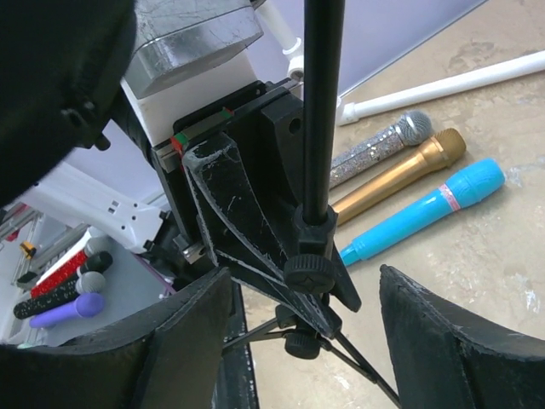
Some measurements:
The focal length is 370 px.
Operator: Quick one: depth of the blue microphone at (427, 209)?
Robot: 0.442 m
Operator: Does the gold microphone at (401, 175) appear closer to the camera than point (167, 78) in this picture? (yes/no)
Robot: no
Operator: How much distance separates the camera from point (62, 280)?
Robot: 0.848 m
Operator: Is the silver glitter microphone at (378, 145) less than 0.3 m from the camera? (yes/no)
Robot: no
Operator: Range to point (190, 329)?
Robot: 0.100 m
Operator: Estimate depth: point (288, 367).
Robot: 0.475 m
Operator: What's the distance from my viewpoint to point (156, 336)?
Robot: 0.079 m
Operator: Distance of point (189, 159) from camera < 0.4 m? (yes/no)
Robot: yes
